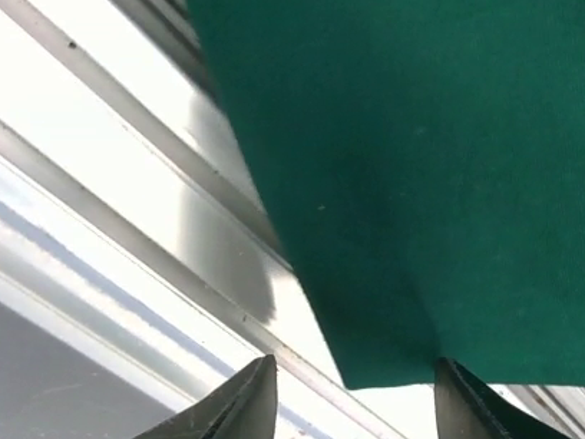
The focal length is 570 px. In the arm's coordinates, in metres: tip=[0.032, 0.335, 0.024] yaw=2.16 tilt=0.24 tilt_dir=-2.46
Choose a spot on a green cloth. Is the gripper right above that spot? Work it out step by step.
Green cloth: pixel (528, 159)
Going straight down, the gripper lands at: (355, 347)
Offset right in the image ≈ 0.039 m
Offset up in the image ≈ 0.053 m
Image right, in the arm's axes = (cos(yaw), sin(yaw)) = (cos(2.16), sin(2.16)) = (-0.556, 0.831)
Image up, in the arm's axes = (-sin(yaw), cos(yaw)) = (-0.831, -0.556)
Move = offset right × image right + offset up × image up = 0.039 × (-0.556, 0.831) + 0.053 × (-0.831, -0.556) = (-0.066, 0.003) m
New position = tip + move = (0.032, 0.335) + (-0.066, 0.003) = (-0.034, 0.338) m
Length of the move = √((-0.066)² + 0.003²) = 0.066 m
Lined up (within 0.02 m)? 0.066 ≥ 0.02, so no
